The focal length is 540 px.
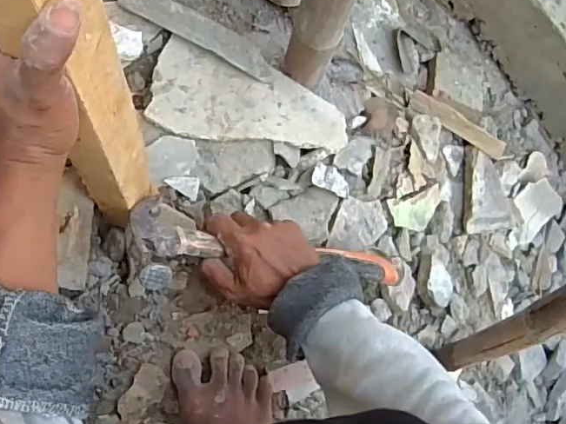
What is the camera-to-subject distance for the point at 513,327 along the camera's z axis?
443mm

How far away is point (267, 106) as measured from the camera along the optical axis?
2.105 ft

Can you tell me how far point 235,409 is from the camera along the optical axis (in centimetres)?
54.3

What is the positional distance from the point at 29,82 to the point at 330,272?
0.331 meters

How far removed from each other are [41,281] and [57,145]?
0.078m

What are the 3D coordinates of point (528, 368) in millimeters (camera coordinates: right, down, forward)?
(439, 231, 821)

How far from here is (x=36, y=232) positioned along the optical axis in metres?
0.273

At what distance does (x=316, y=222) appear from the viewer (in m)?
0.639

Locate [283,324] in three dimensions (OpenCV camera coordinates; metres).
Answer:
(0.002, 0.102, 0.490)

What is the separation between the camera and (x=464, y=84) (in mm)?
753

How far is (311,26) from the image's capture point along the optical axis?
55.2 cm

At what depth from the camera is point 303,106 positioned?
660mm

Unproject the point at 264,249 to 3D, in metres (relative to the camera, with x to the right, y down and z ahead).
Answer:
(-0.018, 0.034, 0.495)

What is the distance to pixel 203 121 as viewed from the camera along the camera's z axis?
607 millimetres
